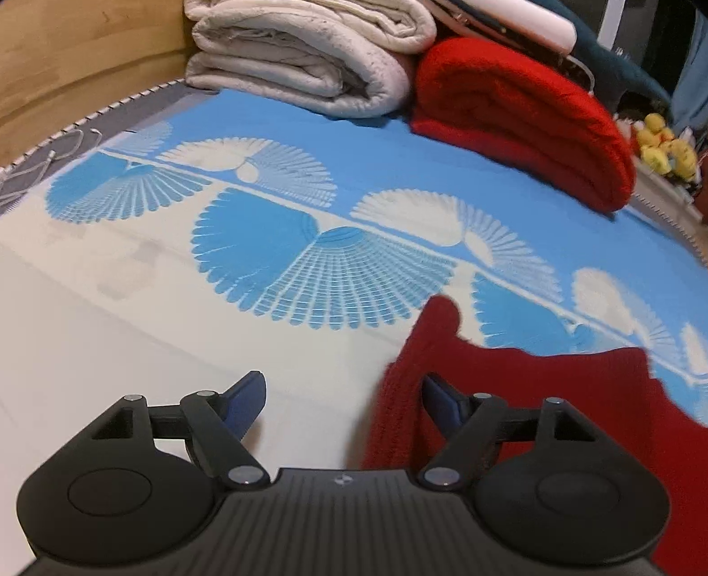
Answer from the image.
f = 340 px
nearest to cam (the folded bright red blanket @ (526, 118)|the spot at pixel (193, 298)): the spot at pixel (193, 298)
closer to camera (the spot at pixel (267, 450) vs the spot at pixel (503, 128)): the spot at pixel (267, 450)
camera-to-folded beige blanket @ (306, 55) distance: 58.0 centimeters
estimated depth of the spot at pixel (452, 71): 53.3 centimeters
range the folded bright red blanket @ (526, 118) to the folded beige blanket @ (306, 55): 46.9 centimeters
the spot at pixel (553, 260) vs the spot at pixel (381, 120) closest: the spot at pixel (553, 260)
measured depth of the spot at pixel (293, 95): 62.8 centimeters
